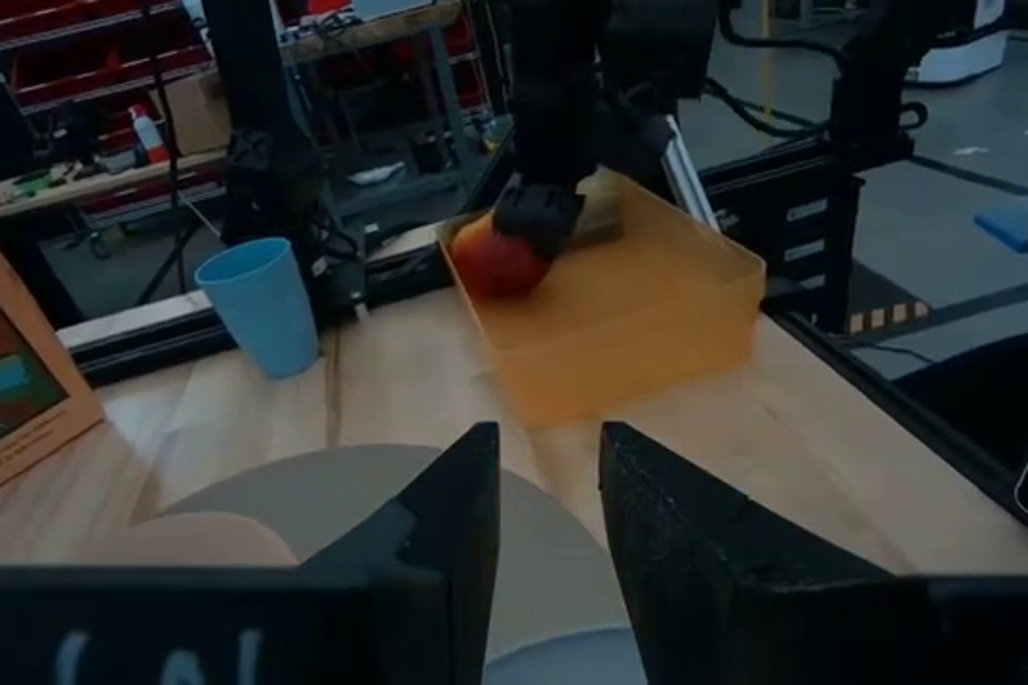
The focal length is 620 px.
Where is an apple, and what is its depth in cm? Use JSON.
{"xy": [503, 269], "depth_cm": 52.3}
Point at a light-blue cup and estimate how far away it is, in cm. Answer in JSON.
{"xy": [248, 278], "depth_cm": 48.1}
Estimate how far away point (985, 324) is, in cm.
171.1
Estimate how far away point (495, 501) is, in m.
0.09
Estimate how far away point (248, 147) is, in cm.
51.3
